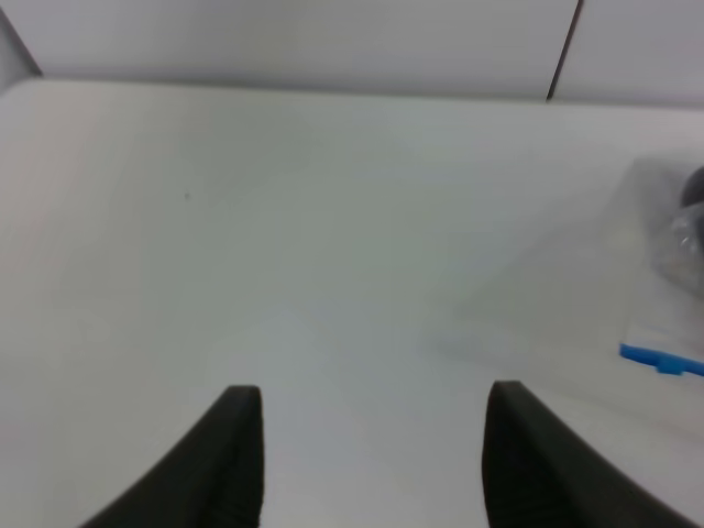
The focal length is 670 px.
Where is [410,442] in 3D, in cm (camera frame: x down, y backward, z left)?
(9.4, -36.0, -2.8)

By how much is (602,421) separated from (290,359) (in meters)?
0.174

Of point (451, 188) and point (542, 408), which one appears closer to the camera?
point (542, 408)

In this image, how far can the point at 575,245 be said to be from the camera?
0.411m

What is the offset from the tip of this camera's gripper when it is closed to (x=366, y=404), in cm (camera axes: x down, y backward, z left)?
(4.5, -24.7, -0.1)

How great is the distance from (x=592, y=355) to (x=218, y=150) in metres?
0.273

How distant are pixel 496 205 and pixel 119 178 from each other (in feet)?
0.816

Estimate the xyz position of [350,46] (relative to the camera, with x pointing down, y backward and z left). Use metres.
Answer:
(-0.161, -0.486, 0.006)

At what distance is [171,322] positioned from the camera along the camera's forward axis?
39.7cm

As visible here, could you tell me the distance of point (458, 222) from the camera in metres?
0.422

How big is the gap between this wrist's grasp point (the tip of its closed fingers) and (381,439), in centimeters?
24.6

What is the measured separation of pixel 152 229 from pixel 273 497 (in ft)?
0.607

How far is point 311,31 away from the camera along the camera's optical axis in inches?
18.76

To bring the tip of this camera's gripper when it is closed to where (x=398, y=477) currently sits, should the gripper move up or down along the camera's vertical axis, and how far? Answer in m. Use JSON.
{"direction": "down", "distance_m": 0.080}

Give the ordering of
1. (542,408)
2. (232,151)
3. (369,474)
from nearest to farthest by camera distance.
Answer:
(542,408) → (369,474) → (232,151)

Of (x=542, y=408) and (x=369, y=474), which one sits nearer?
(x=542, y=408)

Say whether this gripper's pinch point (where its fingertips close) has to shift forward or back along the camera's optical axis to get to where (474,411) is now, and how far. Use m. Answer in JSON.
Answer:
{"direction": "forward", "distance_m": 0.243}

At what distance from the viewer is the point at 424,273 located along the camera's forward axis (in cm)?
40.6

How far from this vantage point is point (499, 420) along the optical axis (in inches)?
4.37

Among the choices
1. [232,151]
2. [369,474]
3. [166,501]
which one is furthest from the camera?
[232,151]

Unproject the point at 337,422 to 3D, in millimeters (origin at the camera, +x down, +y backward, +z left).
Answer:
(85, -366, 12)

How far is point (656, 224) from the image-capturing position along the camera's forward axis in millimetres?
416

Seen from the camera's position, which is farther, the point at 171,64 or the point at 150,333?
the point at 171,64

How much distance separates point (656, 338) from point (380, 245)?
168mm

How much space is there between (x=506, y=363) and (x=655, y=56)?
252 mm

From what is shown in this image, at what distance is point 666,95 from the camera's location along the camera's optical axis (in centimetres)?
49.5

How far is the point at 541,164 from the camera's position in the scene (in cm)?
44.0
